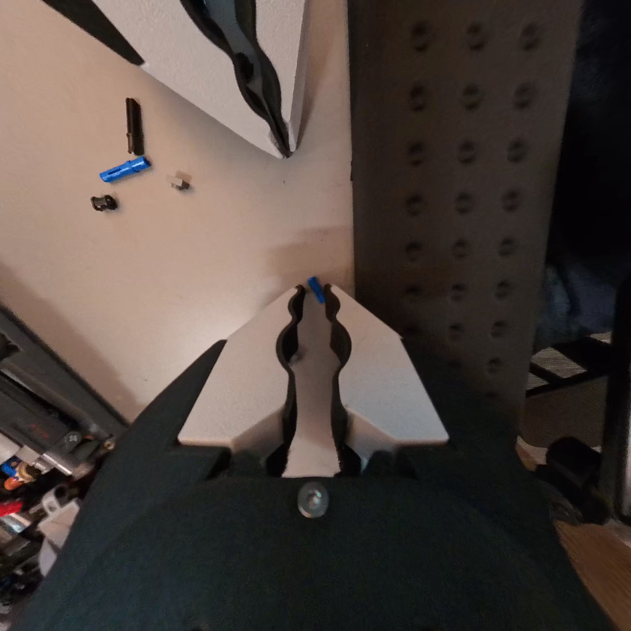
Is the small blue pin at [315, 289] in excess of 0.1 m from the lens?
Yes.
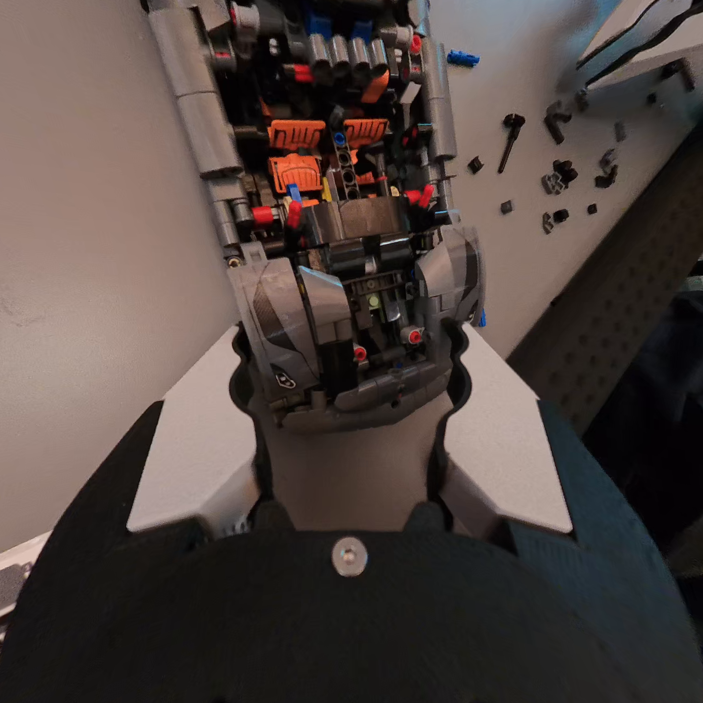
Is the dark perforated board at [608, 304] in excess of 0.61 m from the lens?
No.
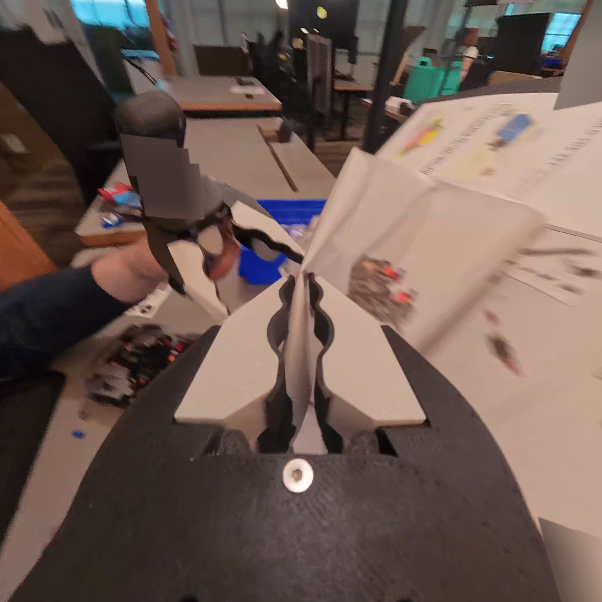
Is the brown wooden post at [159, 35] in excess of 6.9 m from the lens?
No.
